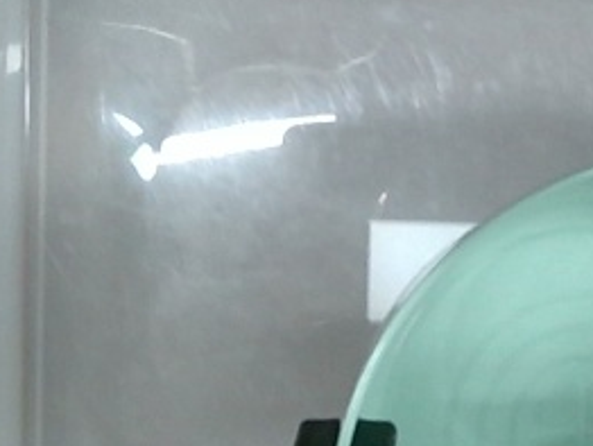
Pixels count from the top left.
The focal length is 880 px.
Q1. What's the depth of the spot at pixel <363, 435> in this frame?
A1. 15 centimeters

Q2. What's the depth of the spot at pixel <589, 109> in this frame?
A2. 29 centimeters

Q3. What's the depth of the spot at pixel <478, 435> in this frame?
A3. 18 centimeters

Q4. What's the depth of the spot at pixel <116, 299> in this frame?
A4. 32 centimeters

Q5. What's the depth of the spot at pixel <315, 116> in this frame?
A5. 31 centimeters

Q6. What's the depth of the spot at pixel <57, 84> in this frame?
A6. 31 centimeters

